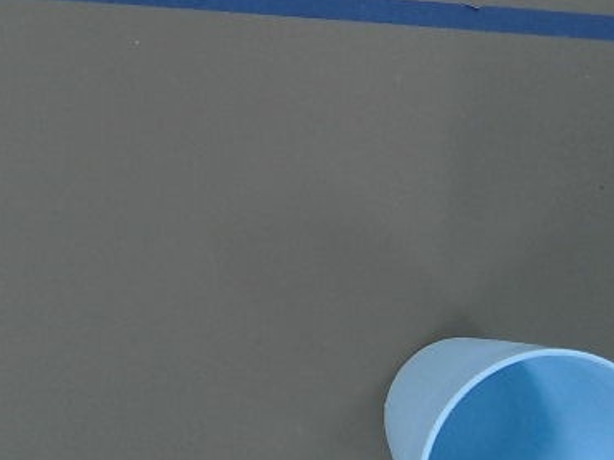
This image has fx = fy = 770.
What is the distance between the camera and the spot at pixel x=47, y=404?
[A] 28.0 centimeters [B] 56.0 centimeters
A
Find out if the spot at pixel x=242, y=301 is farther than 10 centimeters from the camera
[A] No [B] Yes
B
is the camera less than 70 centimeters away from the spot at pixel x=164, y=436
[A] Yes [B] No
A
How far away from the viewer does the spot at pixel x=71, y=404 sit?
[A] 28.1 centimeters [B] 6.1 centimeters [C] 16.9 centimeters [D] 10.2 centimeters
A
